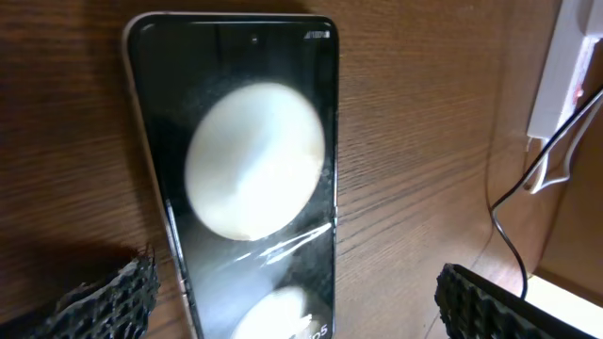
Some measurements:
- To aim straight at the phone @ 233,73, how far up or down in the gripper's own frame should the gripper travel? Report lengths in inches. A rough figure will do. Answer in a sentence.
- To bring the jaws onto the phone @ 233,73 vertically in the wrist view, the gripper should travel 2 inches up.
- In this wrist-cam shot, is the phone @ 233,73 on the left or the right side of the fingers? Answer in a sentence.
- To line up with the phone @ 233,73, the gripper must shift left.
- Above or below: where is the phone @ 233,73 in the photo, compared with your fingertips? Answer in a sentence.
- The phone @ 233,73 appears above the fingertips in the photo.
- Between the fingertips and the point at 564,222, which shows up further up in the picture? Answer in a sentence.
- The point at 564,222 is further up in the picture.
